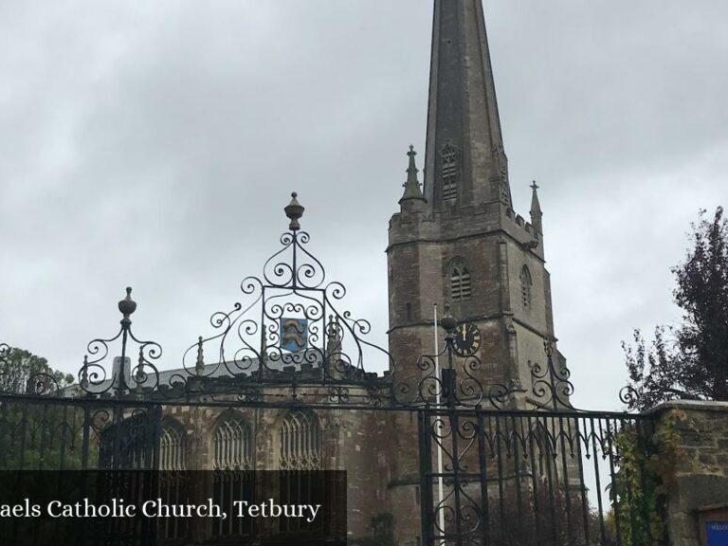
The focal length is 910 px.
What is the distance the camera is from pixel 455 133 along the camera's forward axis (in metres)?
48.1

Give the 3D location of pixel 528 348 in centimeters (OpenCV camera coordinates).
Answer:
(799, 366, 4401)

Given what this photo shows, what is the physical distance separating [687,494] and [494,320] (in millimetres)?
34076

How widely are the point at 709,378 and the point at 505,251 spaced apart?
85.6 feet

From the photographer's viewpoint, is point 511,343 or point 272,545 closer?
point 272,545

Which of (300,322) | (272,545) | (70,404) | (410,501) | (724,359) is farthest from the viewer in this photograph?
(410,501)

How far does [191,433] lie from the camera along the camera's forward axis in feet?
134

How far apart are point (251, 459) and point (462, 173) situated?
1824cm

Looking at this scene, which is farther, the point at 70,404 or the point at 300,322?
the point at 300,322

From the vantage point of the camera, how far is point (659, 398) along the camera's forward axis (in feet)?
62.0

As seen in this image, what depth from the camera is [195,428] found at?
40928 mm

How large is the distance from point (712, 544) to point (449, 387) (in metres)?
2.86

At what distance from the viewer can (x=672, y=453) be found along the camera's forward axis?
350 inches

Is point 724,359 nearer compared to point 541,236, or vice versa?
point 724,359

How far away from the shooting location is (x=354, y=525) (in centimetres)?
4045

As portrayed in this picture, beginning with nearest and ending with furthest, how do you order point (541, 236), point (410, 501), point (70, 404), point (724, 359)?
point (70, 404) < point (724, 359) < point (410, 501) < point (541, 236)

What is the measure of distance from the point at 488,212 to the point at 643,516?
3667cm

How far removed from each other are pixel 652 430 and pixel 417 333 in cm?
3431

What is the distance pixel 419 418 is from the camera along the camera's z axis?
8.63 meters

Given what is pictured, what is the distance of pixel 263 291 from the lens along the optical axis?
31.2ft

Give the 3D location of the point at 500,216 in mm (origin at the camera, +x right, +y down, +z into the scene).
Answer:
(6741, -2795, 44937)

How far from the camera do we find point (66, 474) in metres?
9.53

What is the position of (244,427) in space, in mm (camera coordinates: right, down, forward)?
(-5372, 6904, 40833)
